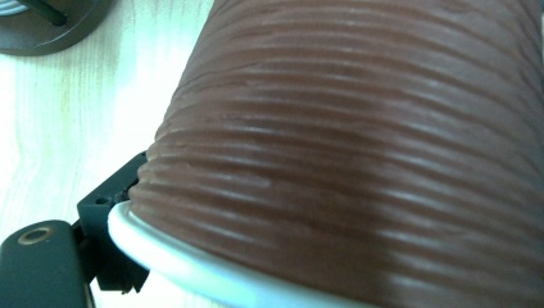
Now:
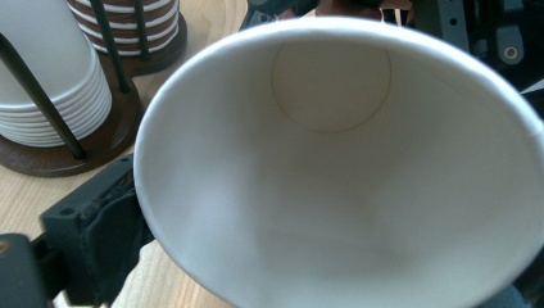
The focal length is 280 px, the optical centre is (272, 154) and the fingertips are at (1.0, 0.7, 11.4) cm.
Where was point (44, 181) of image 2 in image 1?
[37, 61]
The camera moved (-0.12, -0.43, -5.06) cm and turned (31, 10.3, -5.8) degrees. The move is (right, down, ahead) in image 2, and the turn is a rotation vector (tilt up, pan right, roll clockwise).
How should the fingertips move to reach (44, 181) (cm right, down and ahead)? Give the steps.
In image 1: (37, 61)
Lens distortion: small
Without the rotation = (37, 61) rotated by (-31, -10.3, 5.8) degrees = (-42, 185)
Shift in x = -42 - 44 = -86 px
Pixels from centre = -42 - 272 = -314 px
Depth = (focal length * move right - pixels from centre * move ahead) / shift = (280 * (-0.12) - (-314) * (-5.06)) / (-86) = (-33.6 - 1588.84) / (-86) = -1622.44 / (-86) = 18.9 cm
Right of the camera ~ -15.6 cm
Down from the camera ~ 1.9 cm
Offset = (right, down, depth) - fingertips = (-15.6, 1.9, 18.9) - (1.0, 0.7, 11.4) = (-16.6, 1.2, 7.5) cm
Would closing now pinch that exact spot? no
